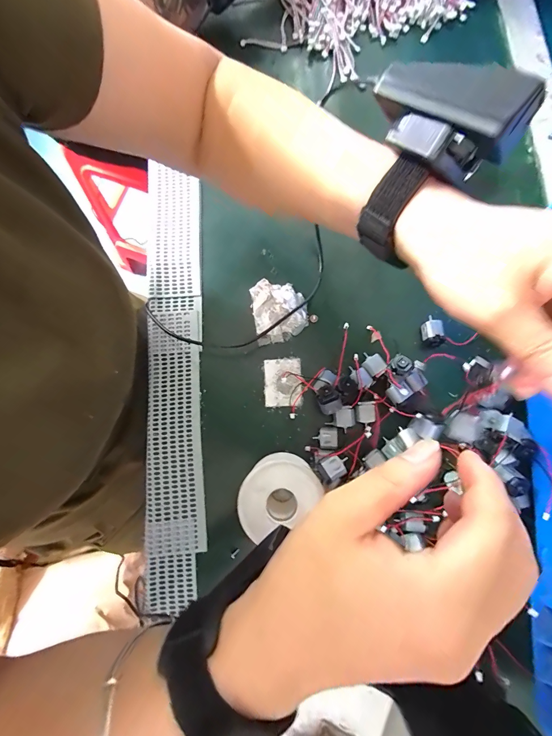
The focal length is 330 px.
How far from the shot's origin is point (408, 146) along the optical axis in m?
0.160

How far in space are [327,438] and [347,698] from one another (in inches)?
6.60

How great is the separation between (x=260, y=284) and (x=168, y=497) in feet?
0.736

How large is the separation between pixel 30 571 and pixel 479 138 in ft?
3.643

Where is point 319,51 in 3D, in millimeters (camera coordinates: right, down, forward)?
(51, -373, 388)

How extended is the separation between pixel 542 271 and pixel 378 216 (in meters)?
0.080

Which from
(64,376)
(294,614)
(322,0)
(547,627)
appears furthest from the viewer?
(322,0)

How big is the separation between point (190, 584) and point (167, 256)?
313mm

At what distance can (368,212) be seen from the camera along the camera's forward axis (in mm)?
182

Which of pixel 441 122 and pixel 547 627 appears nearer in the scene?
pixel 441 122

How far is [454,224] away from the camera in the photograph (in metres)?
0.160

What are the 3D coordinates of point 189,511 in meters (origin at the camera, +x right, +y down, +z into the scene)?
(-0.079, 0.131, 0.300)

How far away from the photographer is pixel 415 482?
0.446 feet

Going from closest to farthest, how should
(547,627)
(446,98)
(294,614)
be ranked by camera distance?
(294,614) → (446,98) → (547,627)

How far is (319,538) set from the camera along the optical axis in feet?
0.417

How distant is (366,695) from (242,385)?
293 millimetres

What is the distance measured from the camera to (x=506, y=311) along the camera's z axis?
0.458 ft

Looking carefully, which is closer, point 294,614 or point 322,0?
point 294,614

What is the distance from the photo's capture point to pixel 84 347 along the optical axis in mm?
209

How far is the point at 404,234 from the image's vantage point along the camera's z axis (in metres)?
0.171

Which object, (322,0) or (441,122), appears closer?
(441,122)

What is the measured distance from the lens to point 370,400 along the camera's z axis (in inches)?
11.80

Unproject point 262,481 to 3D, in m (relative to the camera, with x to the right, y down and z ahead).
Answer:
(-0.010, 0.085, 0.246)
